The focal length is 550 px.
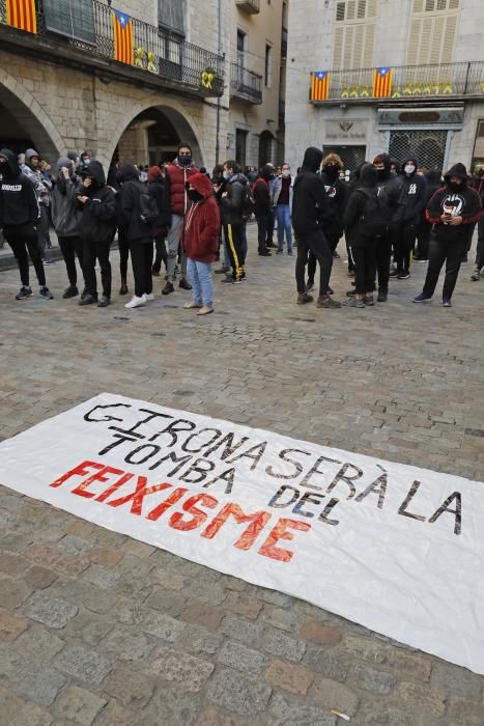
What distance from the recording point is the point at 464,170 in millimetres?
7023

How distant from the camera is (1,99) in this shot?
13375mm

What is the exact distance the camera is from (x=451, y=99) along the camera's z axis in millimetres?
22188

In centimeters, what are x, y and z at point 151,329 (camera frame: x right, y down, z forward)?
(-103, -39, 629)

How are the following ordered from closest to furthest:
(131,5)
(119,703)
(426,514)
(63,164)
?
(119,703)
(426,514)
(63,164)
(131,5)

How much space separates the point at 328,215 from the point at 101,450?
17.3 feet

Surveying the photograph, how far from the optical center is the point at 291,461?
3434 millimetres

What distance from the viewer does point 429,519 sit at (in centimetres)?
289

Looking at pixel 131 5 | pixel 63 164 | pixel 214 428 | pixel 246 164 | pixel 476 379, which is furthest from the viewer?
pixel 246 164

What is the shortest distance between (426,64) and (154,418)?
77.4 feet

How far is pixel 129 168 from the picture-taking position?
6.89 m

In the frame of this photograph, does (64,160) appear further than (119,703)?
Yes

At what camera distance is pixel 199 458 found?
135 inches

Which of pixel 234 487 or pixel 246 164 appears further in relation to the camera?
pixel 246 164

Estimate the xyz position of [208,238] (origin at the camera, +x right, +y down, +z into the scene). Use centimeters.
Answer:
(-38, -144, 634)

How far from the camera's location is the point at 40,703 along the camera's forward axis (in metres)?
1.90

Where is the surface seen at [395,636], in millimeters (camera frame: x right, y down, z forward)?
(612, 1089, 2188)

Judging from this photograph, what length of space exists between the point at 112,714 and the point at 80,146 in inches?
611

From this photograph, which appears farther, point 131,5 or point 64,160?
point 131,5

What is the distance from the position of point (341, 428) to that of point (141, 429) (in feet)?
4.65

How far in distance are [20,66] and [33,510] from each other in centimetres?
1336

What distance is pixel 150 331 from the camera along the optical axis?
6211 millimetres

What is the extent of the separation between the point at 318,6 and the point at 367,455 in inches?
1009
